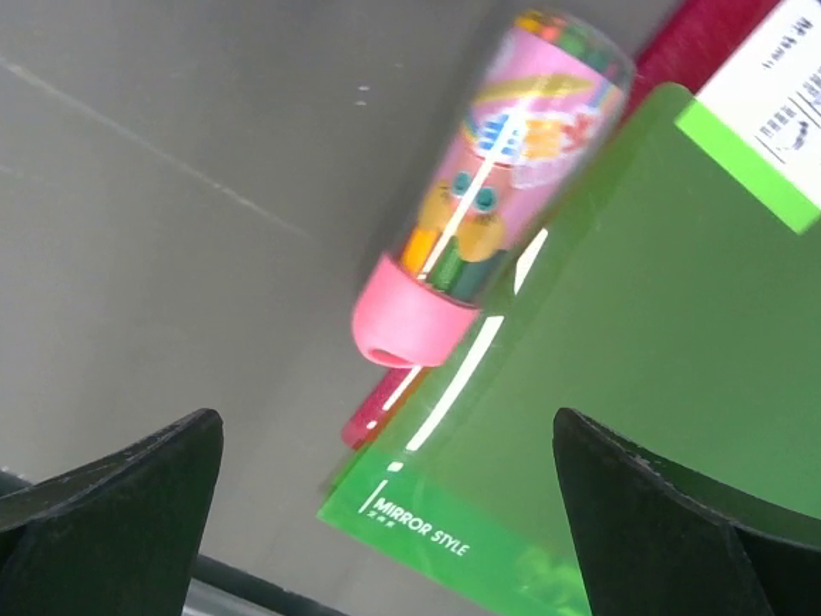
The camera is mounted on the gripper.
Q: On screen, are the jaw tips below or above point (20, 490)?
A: above
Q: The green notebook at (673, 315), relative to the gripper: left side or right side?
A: right
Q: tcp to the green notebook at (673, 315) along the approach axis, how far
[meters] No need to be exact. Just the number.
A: 0.08
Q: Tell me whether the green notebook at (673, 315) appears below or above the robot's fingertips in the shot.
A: above
